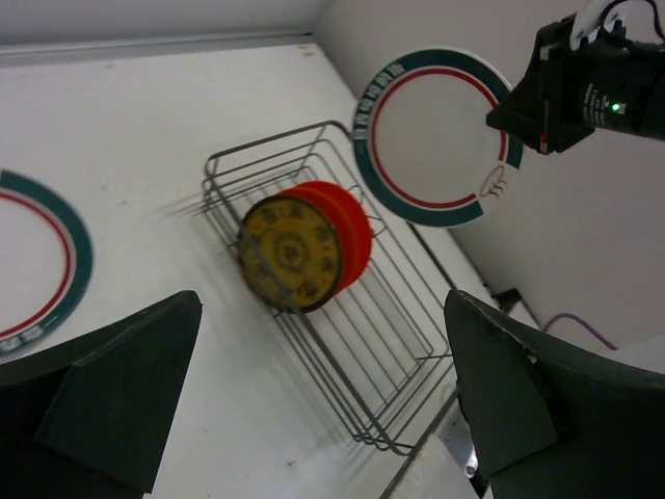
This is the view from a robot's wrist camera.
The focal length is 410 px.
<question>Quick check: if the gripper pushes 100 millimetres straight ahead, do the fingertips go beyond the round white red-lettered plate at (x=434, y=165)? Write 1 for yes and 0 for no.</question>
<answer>0</answer>
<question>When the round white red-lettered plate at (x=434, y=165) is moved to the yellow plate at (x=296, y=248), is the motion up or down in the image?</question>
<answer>down</answer>
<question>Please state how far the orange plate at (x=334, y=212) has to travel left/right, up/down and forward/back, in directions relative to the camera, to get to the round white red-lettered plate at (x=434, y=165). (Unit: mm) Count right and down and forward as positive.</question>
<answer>+113, -50, -23</answer>
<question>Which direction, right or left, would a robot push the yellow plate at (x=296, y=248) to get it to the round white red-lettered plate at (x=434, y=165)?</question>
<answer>right</answer>
